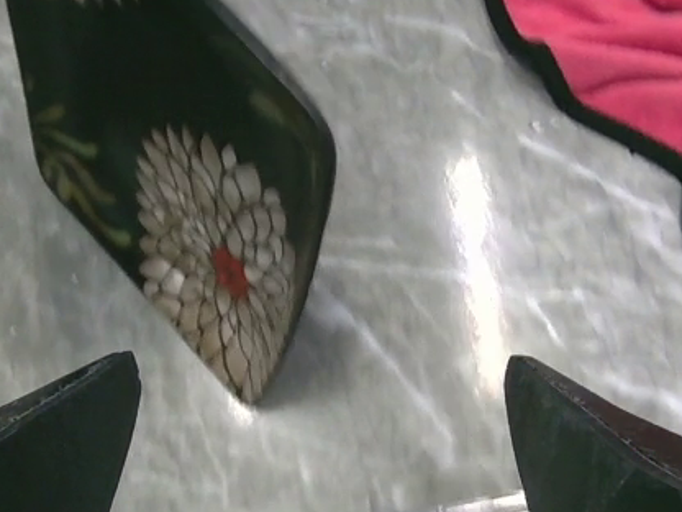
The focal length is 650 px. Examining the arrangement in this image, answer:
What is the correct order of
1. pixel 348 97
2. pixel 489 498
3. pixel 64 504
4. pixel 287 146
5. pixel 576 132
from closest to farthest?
pixel 64 504
pixel 287 146
pixel 489 498
pixel 576 132
pixel 348 97

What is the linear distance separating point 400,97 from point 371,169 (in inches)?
1.74

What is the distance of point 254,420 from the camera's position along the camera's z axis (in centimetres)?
31.5

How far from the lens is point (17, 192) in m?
0.38

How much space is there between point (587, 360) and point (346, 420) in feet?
0.38

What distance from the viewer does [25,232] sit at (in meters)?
0.37

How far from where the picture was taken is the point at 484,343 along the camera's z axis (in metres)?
0.31

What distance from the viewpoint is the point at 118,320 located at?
343mm

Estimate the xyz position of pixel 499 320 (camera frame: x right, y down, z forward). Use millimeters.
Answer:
(76, 31, 310)

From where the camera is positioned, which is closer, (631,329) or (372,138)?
(631,329)

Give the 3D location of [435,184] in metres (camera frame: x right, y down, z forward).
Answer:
(0.049, -0.037, 0.336)

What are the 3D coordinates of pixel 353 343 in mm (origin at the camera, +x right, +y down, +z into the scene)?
(6, 44, 319)

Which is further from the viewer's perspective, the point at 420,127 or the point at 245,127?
the point at 420,127

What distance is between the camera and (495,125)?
1.114 feet

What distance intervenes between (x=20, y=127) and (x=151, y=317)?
15.2 centimetres

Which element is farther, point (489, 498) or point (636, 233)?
point (636, 233)

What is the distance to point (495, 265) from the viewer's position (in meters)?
0.32

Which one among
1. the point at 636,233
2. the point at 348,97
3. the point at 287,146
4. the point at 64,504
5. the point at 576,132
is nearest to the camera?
the point at 64,504

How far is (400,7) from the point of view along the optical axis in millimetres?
370

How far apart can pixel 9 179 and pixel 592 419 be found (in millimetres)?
373

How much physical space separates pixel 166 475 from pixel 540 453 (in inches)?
9.48

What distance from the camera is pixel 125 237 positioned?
0.34 meters

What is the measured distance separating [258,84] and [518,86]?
191mm
